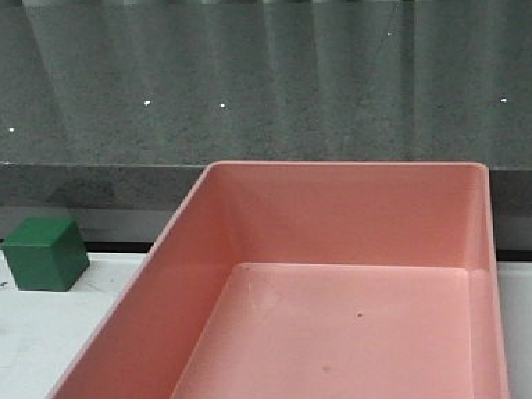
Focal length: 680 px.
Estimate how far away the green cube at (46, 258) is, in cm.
64.4
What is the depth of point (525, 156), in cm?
61.2
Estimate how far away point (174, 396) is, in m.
0.51
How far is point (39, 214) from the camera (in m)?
0.67
